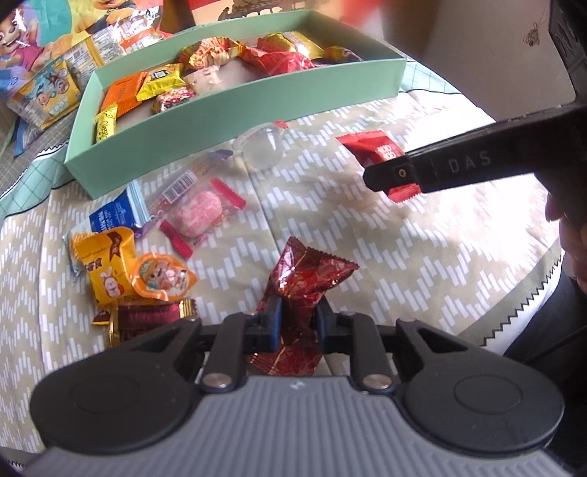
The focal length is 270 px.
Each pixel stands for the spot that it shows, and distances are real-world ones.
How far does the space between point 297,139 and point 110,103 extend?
0.859ft

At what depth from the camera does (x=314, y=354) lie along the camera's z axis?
0.130 meters

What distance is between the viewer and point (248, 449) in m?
0.039

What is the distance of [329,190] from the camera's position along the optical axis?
0.752 ft

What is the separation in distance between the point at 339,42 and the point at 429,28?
1074mm

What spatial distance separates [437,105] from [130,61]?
0.455 meters

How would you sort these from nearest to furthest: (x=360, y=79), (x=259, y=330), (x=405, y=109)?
1. (x=259, y=330)
2. (x=360, y=79)
3. (x=405, y=109)

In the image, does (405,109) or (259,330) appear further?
(405,109)

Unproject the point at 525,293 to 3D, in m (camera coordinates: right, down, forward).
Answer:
(0.192, 0.049, 0.165)

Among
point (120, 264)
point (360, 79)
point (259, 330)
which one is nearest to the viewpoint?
point (259, 330)

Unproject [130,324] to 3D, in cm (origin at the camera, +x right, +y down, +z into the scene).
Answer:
(-11.6, 6.2, 15.7)

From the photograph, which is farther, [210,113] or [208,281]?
[210,113]

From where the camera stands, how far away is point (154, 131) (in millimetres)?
204

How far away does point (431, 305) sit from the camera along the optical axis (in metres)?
0.178

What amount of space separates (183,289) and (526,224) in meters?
0.322

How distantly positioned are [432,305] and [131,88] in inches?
16.61

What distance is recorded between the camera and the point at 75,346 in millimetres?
156

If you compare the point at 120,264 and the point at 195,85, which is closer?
the point at 120,264

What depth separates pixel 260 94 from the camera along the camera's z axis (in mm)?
227

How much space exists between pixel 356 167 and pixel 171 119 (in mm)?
173

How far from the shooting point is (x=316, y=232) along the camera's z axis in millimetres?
208

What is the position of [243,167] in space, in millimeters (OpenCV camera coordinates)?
(-48, -63, 242)

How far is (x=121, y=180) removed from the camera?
0.225 metres
